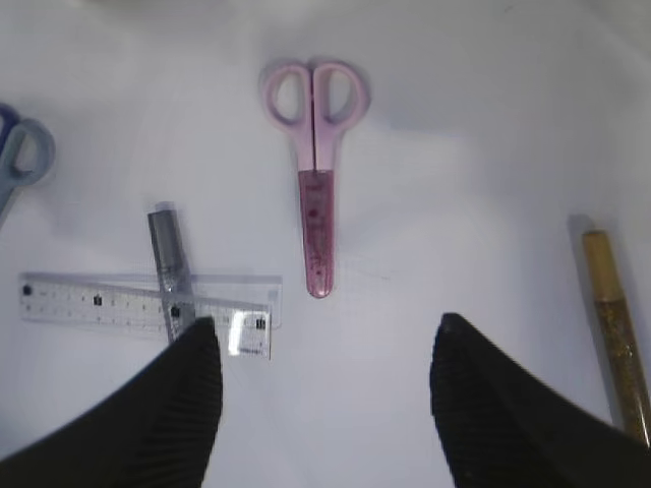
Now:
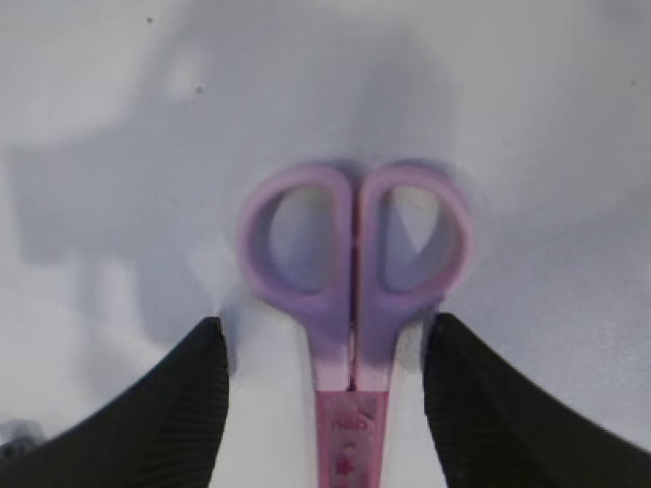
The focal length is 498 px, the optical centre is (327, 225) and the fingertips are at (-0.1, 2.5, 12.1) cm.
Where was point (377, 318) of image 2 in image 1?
[325, 132]
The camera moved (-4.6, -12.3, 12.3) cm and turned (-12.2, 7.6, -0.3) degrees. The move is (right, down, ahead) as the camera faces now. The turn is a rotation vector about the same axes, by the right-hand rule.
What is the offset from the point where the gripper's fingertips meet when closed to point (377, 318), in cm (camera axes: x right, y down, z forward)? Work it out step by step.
Match in image 1: (325, 132)
Lens distortion: small
Corrected for the turn = (325, 132) rotated by (12.2, -7.6, 0.3) degrees = (257, 14)
Shift in y = 14 − 318 = -304 px
Pixels from centre = 14 − 225 = -211 px
Depth = (focal length × move down − pixels from centre × move ahead) ÷ shift = (498 × (-12.3) − (-211) × 12.3) ÷ (-304) = (-6125.4 − (-2595.3)) ÷ (-304) = -3530.1 ÷ (-304) = 11.6 cm
Right of the camera = (x − centre x) × depth ÷ focal length = (377 − 327) × 11.6 ÷ 498 = 1.2 cm
Down from the camera = (y − centre y) × depth ÷ focal length = (318 − 225) × 11.6 ÷ 498 = 2.2 cm
Offset = (right, down, depth) − fingertips = (1.2, 2.2, 11.6) − (-0.1, 2.5, 12.1) = (1.3, -0.3, -0.5) cm
Would the fingertips close on that exact spot? yes
